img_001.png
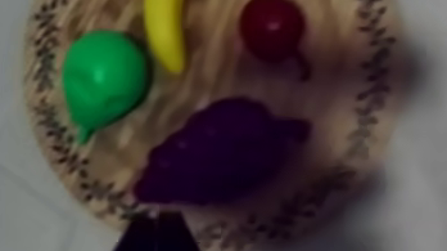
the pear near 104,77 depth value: 34.1 cm.
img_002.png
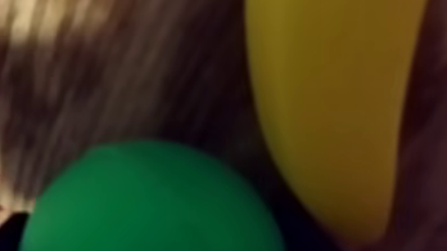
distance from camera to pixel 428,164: 12.2 cm.
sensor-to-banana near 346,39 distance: 7.7 cm.
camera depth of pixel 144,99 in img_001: 39.0 cm.
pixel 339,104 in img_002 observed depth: 8.5 cm.
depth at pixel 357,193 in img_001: 35.6 cm.
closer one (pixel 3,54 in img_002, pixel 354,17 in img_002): Pixel 354,17 in img_002.
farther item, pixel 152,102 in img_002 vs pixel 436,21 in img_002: Pixel 152,102 in img_002.
